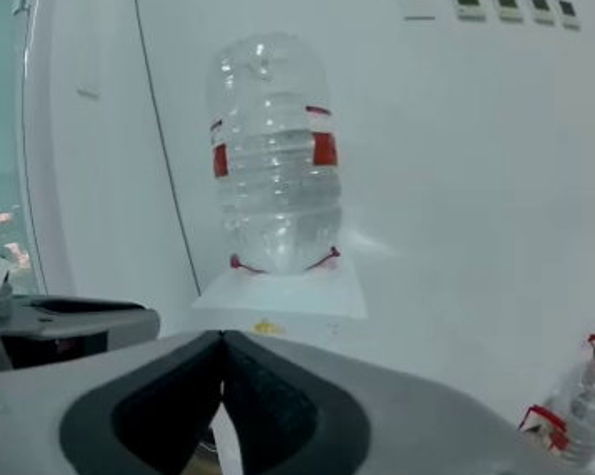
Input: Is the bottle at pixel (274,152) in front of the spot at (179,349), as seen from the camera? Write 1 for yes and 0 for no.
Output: 0
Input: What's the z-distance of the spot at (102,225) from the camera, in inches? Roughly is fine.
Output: Approximately 26 inches.
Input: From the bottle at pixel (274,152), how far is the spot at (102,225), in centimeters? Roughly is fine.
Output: Approximately 67 centimeters.
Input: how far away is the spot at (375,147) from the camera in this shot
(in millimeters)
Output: Approximately 622 millimeters.
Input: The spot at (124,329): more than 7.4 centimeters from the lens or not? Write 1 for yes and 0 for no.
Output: 1
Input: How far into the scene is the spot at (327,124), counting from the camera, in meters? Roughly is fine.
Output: Approximately 0.44 meters.
